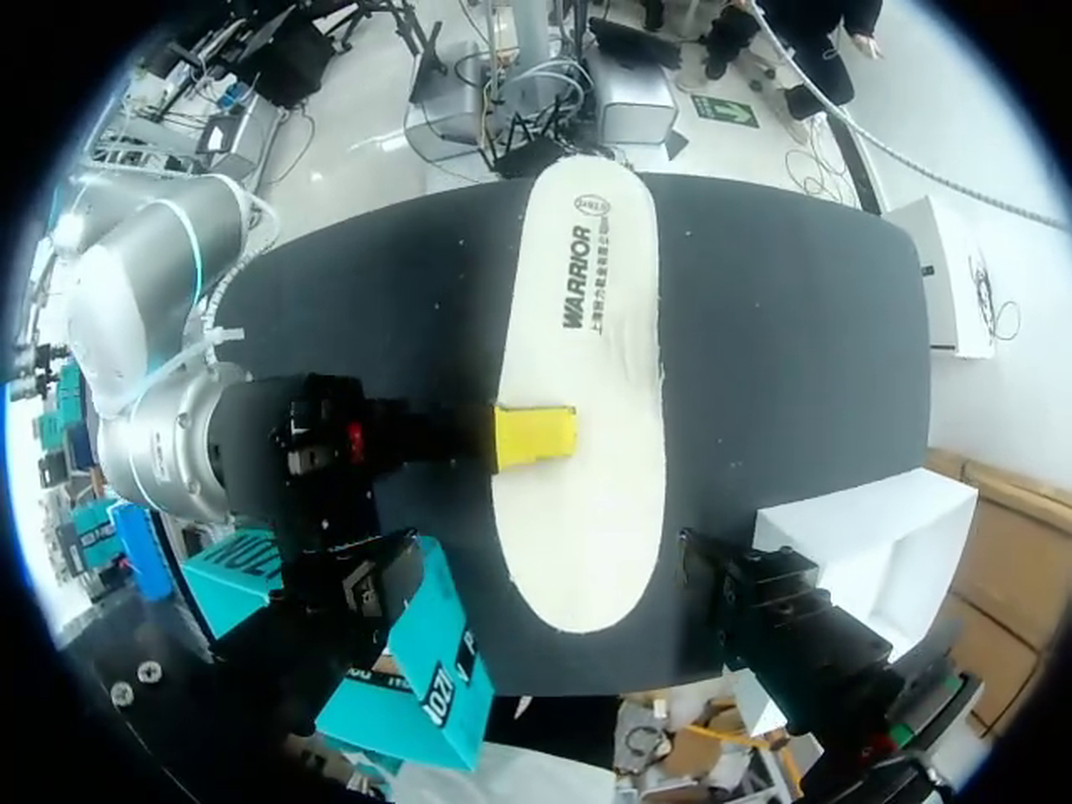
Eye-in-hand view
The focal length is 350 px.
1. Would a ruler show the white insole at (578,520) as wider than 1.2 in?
Yep
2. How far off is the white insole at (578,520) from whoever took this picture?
6.3 in
